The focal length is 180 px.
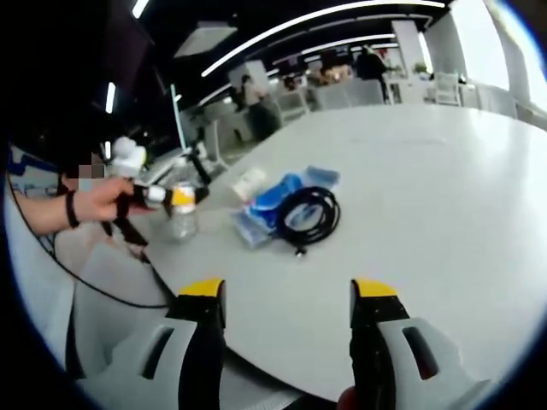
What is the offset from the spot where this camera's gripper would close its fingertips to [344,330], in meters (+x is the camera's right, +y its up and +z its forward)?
(0.052, -0.076, 0.014)

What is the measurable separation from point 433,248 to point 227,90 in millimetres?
4541

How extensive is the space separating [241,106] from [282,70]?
1.217m

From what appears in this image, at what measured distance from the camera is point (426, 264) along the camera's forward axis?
0.155 metres

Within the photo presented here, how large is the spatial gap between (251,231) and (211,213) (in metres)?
0.184

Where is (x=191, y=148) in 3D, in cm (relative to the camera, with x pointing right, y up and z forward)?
(-31.1, 18.3, 55.9)

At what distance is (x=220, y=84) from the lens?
3.506 metres

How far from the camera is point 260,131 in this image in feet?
12.108

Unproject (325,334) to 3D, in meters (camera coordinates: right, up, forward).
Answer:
(0.045, -0.137, 0.145)

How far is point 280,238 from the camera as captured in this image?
0.930ft

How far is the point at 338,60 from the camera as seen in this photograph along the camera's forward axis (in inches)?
95.77

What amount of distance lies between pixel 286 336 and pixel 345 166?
0.362 meters

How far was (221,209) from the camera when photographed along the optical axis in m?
0.432

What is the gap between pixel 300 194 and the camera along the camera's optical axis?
0.317 m

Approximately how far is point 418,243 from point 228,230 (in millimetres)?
331

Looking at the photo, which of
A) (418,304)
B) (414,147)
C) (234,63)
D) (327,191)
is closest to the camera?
(418,304)

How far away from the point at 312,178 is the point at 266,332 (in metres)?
0.299

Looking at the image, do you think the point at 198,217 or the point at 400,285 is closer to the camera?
the point at 400,285

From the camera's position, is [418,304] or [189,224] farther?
[189,224]

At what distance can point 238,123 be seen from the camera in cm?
390.4

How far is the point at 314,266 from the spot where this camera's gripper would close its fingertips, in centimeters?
10.4

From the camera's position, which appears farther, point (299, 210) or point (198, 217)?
point (198, 217)

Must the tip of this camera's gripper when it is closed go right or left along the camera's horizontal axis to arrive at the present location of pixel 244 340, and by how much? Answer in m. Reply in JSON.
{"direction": "left", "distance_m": 0.055}

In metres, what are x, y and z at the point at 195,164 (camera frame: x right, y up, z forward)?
(-0.365, 0.155, 0.700)

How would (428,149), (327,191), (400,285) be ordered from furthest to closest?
(428,149), (327,191), (400,285)

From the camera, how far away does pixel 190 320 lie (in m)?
0.060

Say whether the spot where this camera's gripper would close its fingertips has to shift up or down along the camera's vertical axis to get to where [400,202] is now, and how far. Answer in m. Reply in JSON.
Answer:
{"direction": "up", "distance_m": 0.052}
